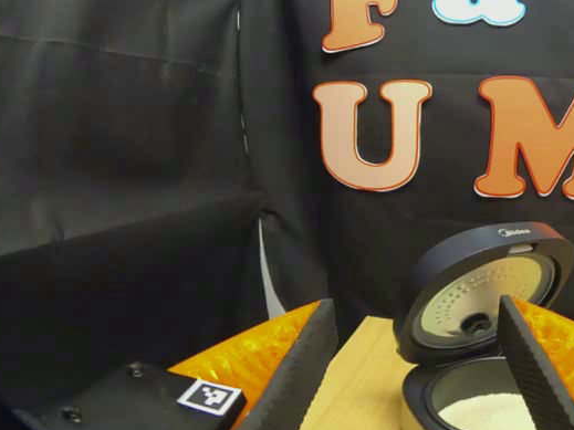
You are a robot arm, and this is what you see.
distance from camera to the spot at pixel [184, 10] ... 77.5 cm.
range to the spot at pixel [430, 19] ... 66.8 cm.
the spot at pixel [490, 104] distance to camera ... 64.0 cm.
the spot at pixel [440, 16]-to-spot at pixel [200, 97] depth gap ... 22.6 cm.
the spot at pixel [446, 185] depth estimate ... 74.9 cm.
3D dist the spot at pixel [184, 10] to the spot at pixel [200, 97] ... 27.6 cm.
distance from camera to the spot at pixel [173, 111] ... 80.7 cm.
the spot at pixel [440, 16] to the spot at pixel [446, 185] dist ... 47.4 cm.
